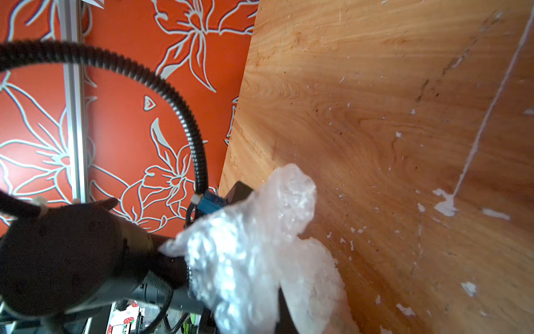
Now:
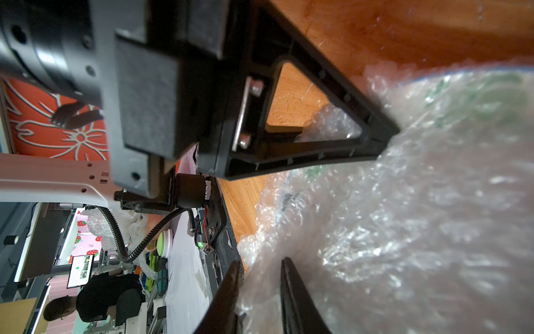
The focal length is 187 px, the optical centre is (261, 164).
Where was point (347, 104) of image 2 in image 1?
moved
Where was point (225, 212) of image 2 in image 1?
hidden
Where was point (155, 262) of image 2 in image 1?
[191, 329]
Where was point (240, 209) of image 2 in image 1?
hidden
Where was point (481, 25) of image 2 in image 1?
[333, 211]
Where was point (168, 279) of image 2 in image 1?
out of view
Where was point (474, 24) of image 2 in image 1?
[332, 209]
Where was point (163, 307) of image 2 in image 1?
out of view
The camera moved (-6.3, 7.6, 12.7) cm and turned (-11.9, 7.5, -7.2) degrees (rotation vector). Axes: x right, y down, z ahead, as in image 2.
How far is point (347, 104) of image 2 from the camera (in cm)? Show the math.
Match in image 1: it moved, so can't triangulate
Depth ~ 8.8 cm
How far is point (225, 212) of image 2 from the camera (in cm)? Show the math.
Match in image 1: hidden, so can't triangulate
Depth ~ 32.9 cm
